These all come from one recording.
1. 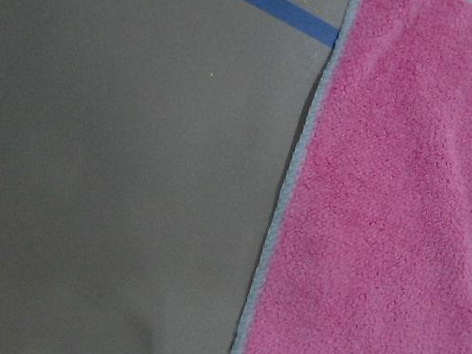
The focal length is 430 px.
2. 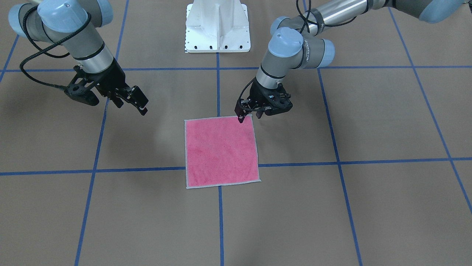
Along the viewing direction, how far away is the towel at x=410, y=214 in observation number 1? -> around 0.203 meters
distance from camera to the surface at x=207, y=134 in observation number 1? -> around 0.185 meters
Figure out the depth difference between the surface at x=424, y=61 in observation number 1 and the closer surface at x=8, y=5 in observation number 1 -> around 0.040 meters
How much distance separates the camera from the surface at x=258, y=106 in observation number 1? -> around 0.191 meters
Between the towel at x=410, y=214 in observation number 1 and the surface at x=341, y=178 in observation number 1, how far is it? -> around 0.039 meters
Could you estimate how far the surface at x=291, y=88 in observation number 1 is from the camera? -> around 0.196 meters
